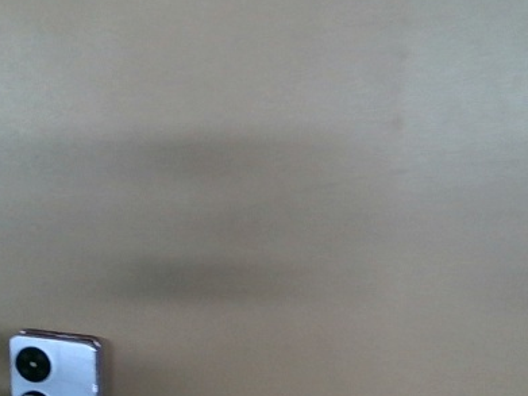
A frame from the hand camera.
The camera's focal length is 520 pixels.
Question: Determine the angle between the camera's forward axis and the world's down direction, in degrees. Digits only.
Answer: 11

